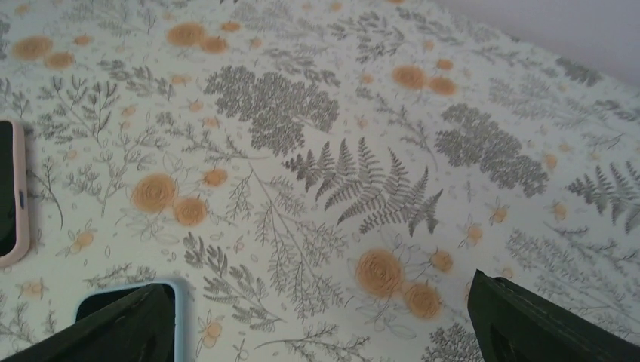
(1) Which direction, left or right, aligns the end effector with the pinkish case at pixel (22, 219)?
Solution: left
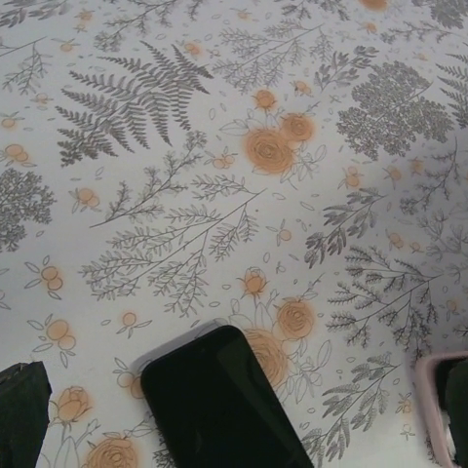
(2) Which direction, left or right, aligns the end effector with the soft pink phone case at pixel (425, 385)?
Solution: right
